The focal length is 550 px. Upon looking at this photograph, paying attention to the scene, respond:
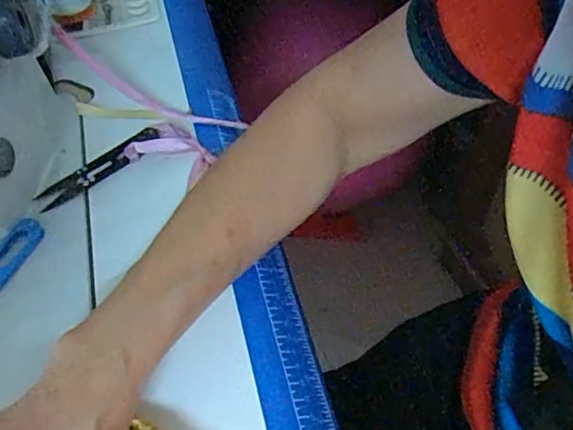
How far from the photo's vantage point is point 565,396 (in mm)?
320

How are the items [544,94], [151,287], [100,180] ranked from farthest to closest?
[100,180]
[151,287]
[544,94]

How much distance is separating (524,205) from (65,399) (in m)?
0.259

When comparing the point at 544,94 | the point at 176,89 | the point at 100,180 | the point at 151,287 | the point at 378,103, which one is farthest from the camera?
the point at 176,89

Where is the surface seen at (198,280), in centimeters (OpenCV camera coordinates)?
(-4.8, 3.6, 29.6)

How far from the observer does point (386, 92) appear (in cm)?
32.6

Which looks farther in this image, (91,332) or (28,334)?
(28,334)

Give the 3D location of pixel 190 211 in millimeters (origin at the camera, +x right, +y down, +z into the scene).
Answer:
(-57, -2, 322)

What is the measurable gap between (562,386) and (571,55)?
192 millimetres

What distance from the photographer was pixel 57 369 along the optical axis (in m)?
0.267

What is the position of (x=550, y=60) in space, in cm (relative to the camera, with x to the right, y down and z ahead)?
(12.2, -7.1, 25.1)

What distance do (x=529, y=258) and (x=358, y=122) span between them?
12.6 centimetres

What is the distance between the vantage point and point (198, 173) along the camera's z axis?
398mm

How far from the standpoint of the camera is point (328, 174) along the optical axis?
1.126ft

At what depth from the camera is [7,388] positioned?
319 mm

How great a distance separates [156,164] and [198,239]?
125 millimetres

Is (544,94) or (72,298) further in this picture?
(72,298)

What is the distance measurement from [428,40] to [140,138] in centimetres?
22.8

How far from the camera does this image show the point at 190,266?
29.7cm

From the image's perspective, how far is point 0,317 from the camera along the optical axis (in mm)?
341

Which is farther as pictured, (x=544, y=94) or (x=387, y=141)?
(x=387, y=141)

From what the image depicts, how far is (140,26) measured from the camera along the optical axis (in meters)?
0.516

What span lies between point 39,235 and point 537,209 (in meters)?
0.319
